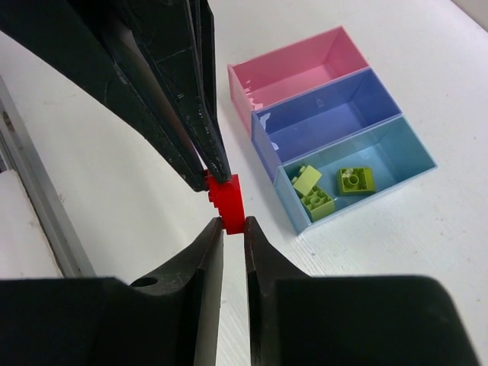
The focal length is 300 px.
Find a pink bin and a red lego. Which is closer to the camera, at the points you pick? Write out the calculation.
Pink bin: at (285, 72), depth ≈ 43.5 cm
Red lego: at (226, 197), depth ≈ 13.5 cm
Depths: 13.5 < 43.5
Closer: red lego
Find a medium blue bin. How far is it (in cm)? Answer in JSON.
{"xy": [389, 148], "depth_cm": 40.2}
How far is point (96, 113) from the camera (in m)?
0.439
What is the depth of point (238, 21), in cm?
49.0
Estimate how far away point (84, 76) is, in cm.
8.8
